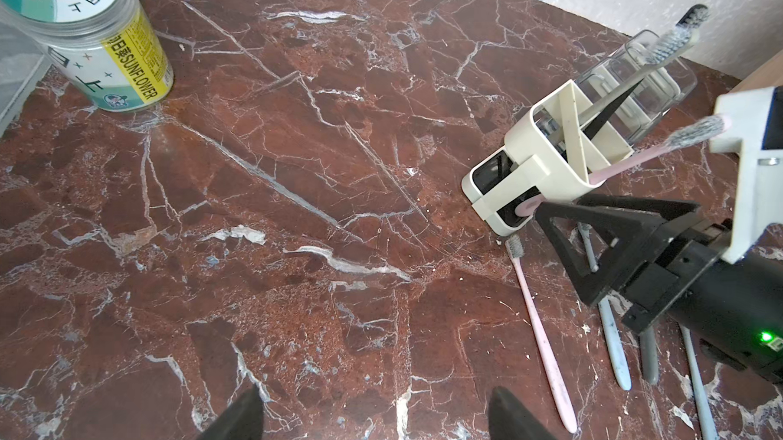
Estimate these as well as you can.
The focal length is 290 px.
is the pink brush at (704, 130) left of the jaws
no

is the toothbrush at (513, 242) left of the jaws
no

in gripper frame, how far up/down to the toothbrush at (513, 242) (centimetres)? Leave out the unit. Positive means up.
-6.0

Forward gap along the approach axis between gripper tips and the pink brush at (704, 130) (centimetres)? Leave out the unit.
11.8

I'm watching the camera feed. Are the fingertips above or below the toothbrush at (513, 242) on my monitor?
below

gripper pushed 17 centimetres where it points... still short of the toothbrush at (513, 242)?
yes

